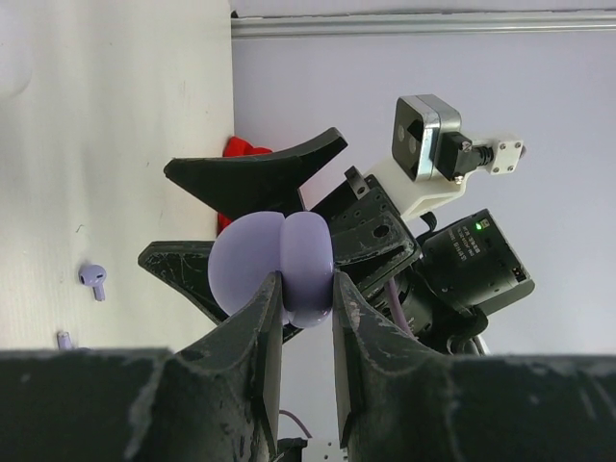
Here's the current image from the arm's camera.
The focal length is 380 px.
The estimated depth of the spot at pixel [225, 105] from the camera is 0.672 m.
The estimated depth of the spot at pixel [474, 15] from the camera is 0.755 m.
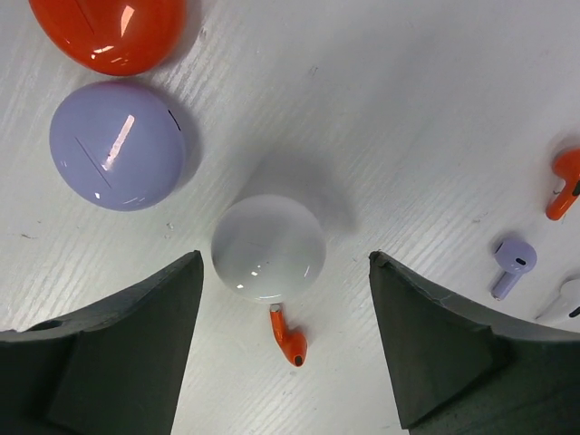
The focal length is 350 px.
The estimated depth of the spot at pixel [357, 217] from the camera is 0.159 m.
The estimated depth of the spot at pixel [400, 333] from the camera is 0.111 m.
